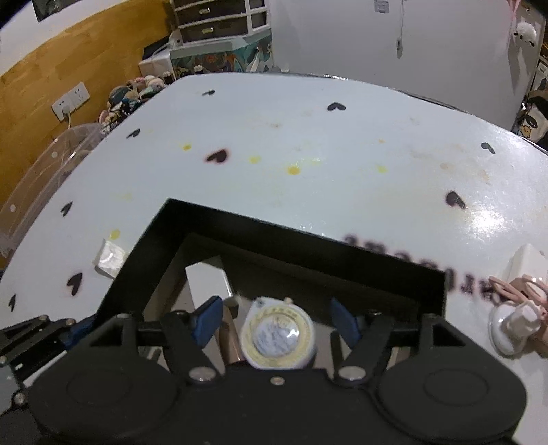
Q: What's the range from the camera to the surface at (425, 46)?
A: 64.3 centimeters
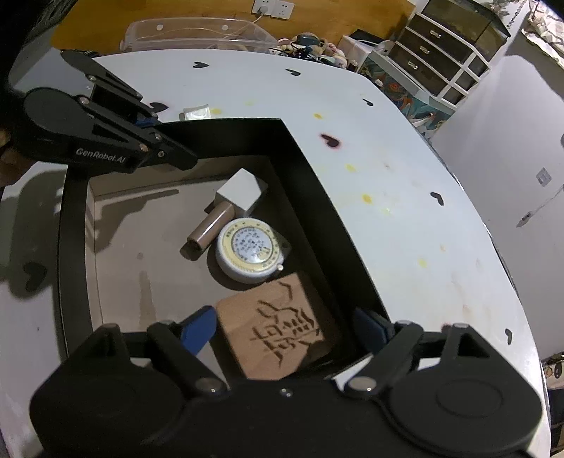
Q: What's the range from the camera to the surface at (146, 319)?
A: 16.2 centimeters
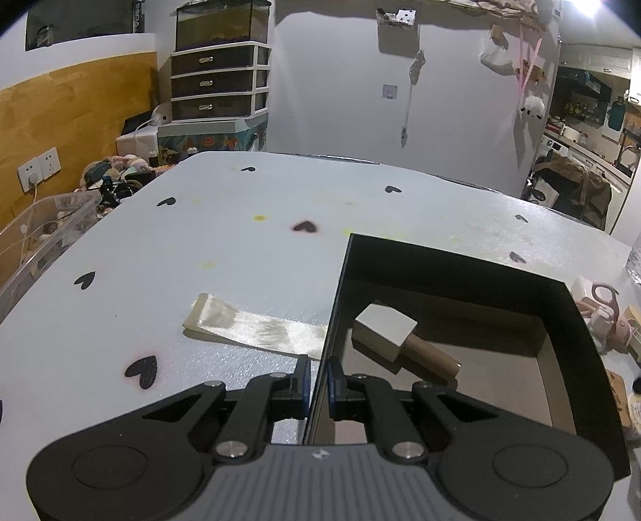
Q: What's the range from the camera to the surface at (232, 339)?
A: 21.7 centimeters
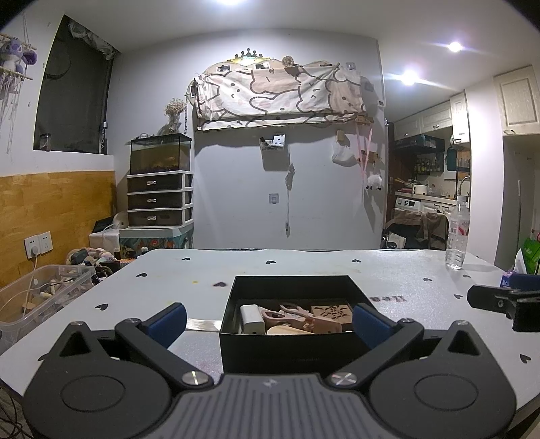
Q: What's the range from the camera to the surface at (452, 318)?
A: 36.8 centimeters
